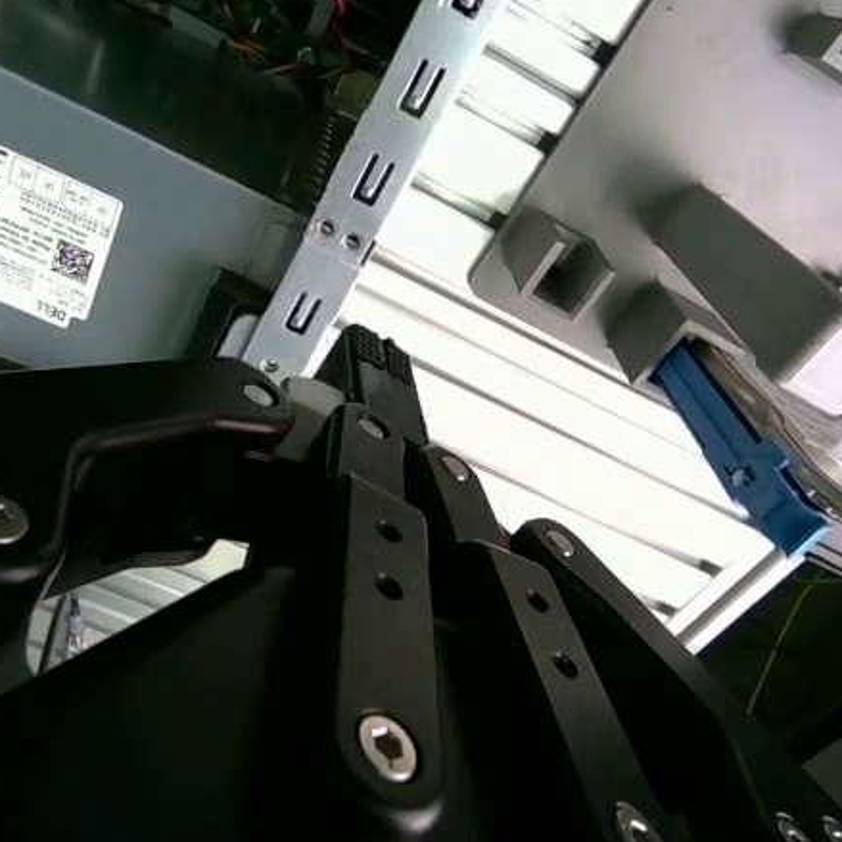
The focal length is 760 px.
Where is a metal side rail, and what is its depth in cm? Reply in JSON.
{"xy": [353, 183], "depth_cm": 17.5}
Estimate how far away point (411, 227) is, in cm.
35.6
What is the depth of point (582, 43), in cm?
31.1
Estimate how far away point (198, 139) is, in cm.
20.5
